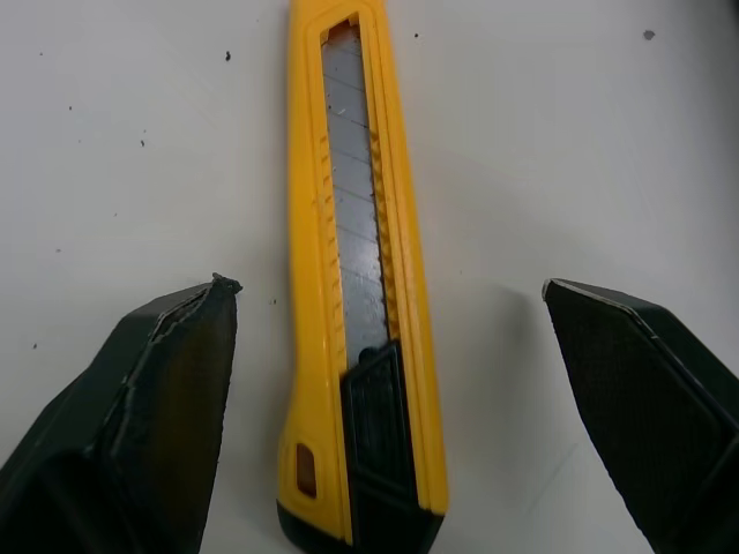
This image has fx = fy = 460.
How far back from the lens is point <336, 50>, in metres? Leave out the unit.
0.123

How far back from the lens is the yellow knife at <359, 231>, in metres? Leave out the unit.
0.109

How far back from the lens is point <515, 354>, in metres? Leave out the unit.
0.114

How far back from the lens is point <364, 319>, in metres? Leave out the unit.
0.101

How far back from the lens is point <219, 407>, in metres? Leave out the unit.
0.086

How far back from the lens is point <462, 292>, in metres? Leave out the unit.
0.120

